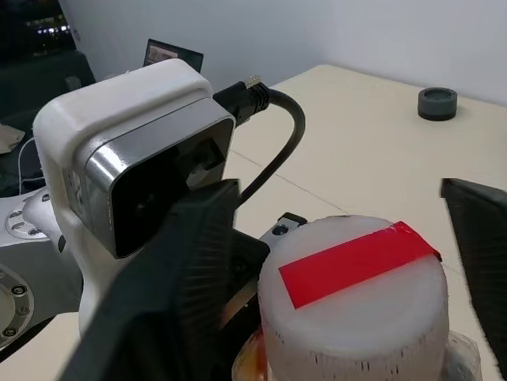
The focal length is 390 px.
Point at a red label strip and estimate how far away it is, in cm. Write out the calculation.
Location: (359, 259)
Edges: (285, 286), (423, 239)
Size in pixels = √((423 - 285)² + (286 - 239)²) = 146 px
Physical size ≈ 3.6 cm
Distance from the camera = focal length · physical size / size in pixels = 390 · 3.6 / 146 = 9.6 cm
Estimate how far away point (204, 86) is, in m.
0.12
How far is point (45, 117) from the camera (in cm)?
10.2
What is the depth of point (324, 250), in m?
0.10
